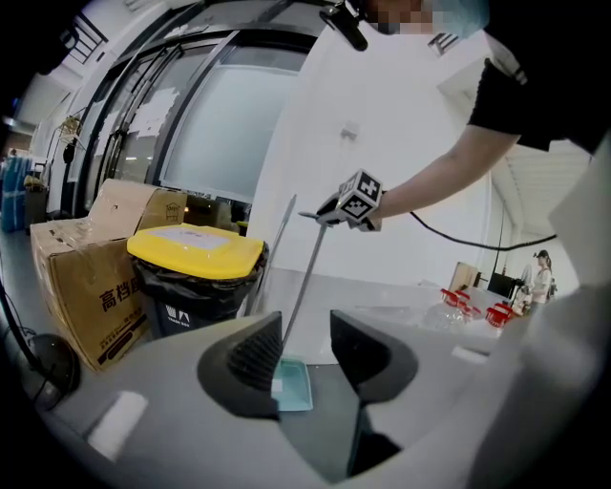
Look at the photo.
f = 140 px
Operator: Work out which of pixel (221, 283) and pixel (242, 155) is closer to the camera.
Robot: Between pixel (221, 283) and pixel (242, 155), the one closer to the camera is pixel (221, 283).
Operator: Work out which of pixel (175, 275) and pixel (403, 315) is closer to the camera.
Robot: Between pixel (175, 275) and pixel (403, 315), the one closer to the camera is pixel (175, 275).
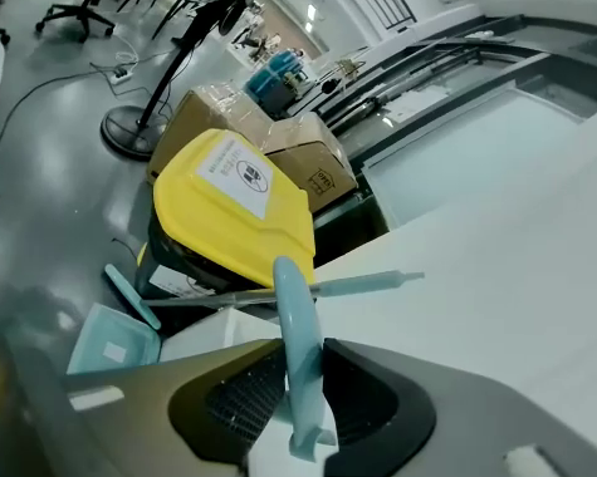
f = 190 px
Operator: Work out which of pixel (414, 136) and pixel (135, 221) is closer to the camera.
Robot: Between pixel (414, 136) and pixel (135, 221), the one closer to the camera is pixel (135, 221).
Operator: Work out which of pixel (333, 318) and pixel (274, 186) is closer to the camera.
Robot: Between pixel (333, 318) and pixel (274, 186), the one closer to the camera is pixel (333, 318).
